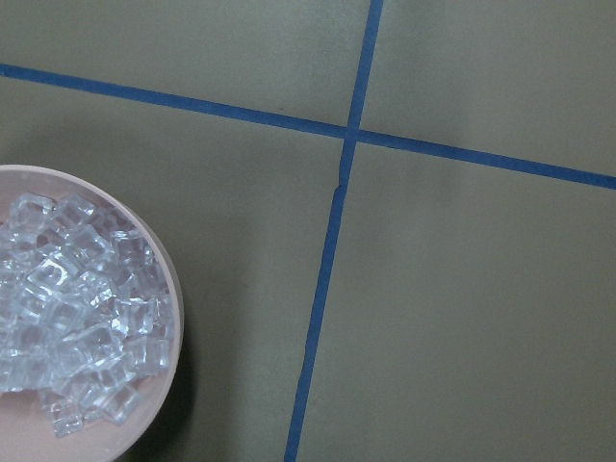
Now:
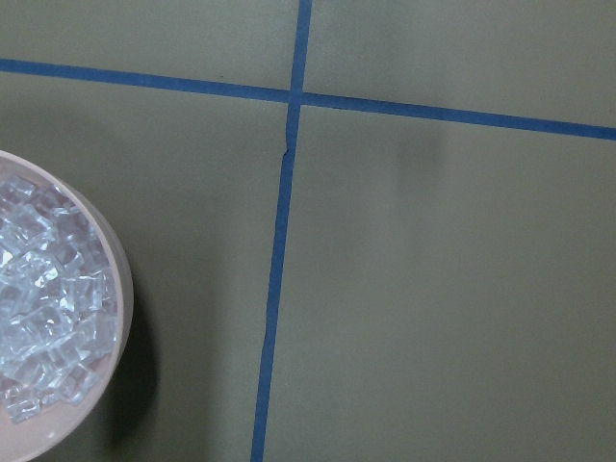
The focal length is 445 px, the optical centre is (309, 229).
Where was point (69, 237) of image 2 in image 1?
[127, 260]
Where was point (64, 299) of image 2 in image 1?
[116, 320]
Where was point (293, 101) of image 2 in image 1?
[348, 137]
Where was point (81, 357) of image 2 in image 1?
[127, 378]
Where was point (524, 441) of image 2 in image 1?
out of view
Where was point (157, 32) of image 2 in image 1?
[221, 60]
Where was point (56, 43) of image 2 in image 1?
[122, 65]
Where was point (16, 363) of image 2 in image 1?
[64, 379]
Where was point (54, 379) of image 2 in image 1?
[99, 397]
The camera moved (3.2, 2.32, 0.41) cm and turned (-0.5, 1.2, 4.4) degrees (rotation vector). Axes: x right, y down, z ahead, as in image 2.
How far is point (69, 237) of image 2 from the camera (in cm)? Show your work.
In image 1: (127, 260)
Lens distortion: small
Corrected for the turn = (127, 260) rotated by (0.5, -1.2, -4.4) degrees = (119, 271)
Parallax in x = 119 − 69 = 50 px
Pixels from centre = 119 − 309 = -190 px
Depth = (focal length × move right − pixels from centre × move ahead) ÷ parallax = (445 × 3.2 − (-190) × 0.41) ÷ 50 = (1424 − (-77.9)) ÷ 50 = 1501.9 ÷ 50 = 30.0 cm
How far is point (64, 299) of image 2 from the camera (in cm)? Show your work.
In image 1: (116, 320)
Lens distortion: small
Corrected for the turn = (116, 320) rotated by (0.5, -1.2, -4.4) degrees = (113, 332)
Parallax in x = 113 − 64 = 49 px
Pixels from centre = 113 − 309 = -196 px
Depth = (focal length × move right − pixels from centre × move ahead) ÷ parallax = (445 × 3.2 − (-196) × 0.41) ÷ 49 = (1424 − (-80.36)) ÷ 49 = 1504.36 ÷ 49 = 30.7 cm
